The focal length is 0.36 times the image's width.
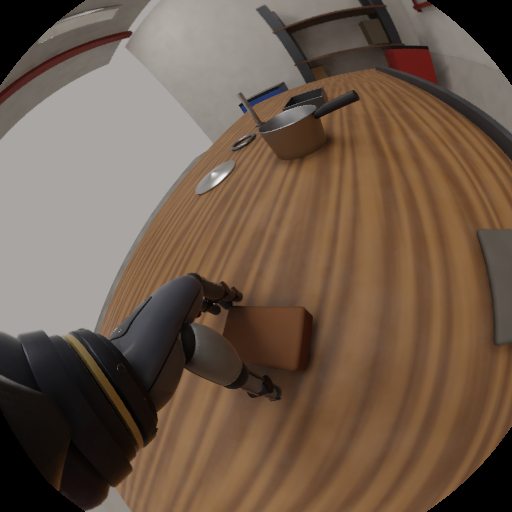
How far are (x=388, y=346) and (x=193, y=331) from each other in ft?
0.53

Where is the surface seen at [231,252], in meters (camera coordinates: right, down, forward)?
(-0.041, -0.006, 0.308)

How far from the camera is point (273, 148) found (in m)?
0.37

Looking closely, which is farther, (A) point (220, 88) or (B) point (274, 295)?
(A) point (220, 88)

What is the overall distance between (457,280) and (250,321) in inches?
8.81

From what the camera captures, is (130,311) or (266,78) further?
(266,78)

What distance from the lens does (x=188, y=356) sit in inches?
3.19

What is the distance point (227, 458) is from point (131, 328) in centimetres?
21.0

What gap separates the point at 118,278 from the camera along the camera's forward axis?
3.34 m

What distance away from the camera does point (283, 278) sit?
0.23 meters

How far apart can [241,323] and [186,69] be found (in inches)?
175.72

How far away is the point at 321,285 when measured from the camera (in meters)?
0.20

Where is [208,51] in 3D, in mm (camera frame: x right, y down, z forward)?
(-860, -3704, 1781)

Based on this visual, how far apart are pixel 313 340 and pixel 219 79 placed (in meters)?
4.15

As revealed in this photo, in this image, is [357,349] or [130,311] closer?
[357,349]

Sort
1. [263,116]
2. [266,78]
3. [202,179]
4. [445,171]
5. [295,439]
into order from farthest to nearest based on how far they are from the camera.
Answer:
[266,78], [263,116], [202,179], [445,171], [295,439]

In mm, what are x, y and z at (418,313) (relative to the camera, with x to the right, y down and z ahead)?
(152, 54, 120)

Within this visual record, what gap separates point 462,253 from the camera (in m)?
0.11

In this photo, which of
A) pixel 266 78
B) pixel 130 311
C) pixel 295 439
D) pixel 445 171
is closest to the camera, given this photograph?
pixel 295 439

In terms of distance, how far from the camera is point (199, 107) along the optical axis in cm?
298.8

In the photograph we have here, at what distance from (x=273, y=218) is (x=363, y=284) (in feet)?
0.59

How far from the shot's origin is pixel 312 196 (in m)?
0.28

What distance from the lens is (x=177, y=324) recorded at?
0.08m
